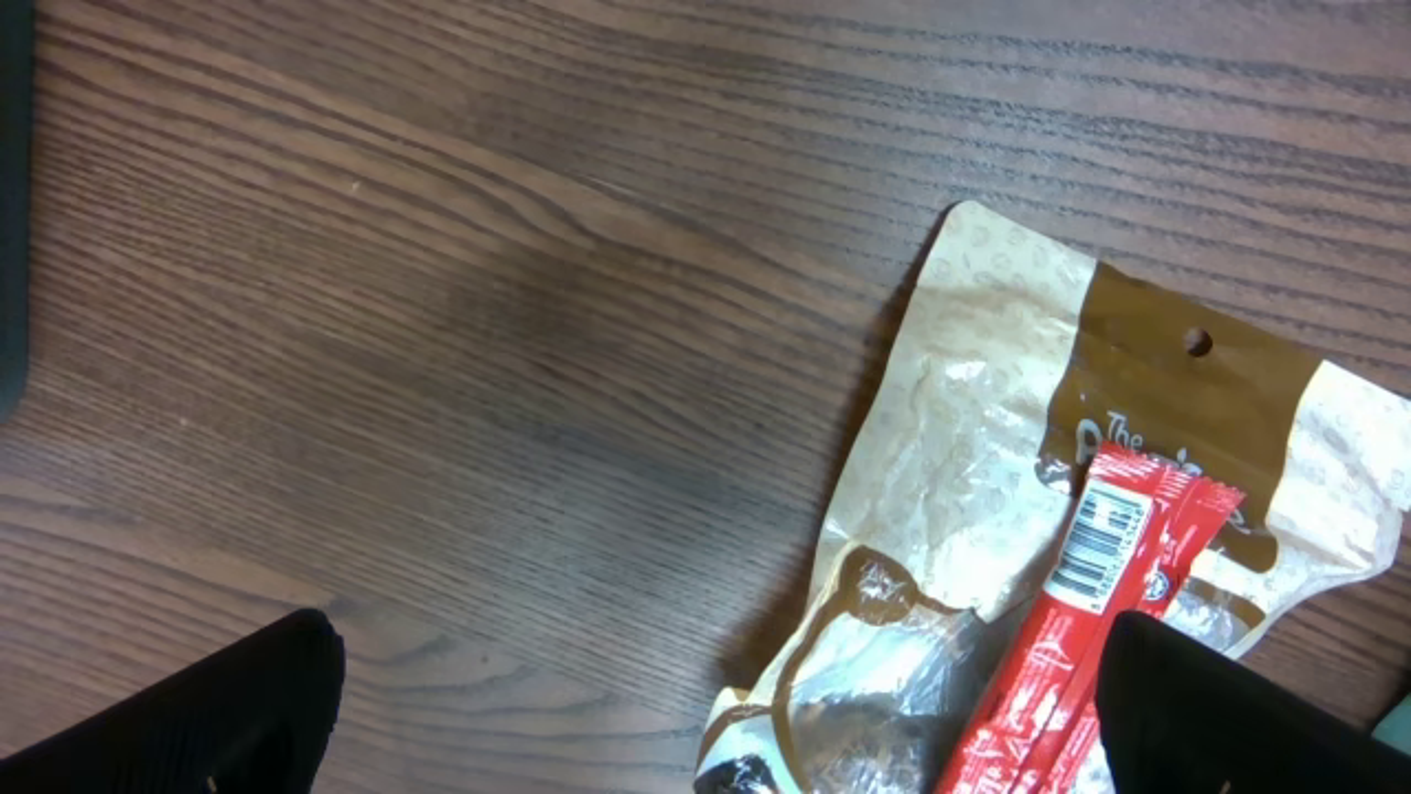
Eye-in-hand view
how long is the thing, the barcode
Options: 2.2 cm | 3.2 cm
3.2 cm
